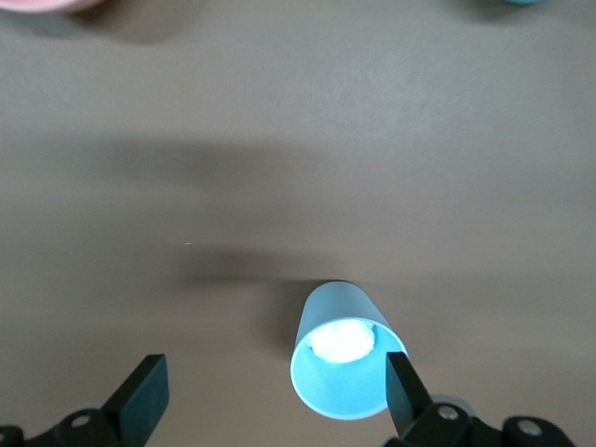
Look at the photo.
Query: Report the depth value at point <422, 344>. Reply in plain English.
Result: The estimated depth of point <422, 344> from the camera is 32.2cm.
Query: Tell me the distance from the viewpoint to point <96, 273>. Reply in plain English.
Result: Looking through the camera, point <96, 273> is about 30.8cm away.
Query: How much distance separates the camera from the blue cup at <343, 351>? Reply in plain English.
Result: Relative to the camera, the blue cup at <343, 351> sits at a depth of 29.2cm.
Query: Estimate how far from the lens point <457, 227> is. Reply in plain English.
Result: Relative to the camera, point <457, 227> sits at a depth of 29.6cm.
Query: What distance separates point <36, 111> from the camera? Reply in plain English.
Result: By my estimate, point <36, 111> is 27.5cm from the camera.
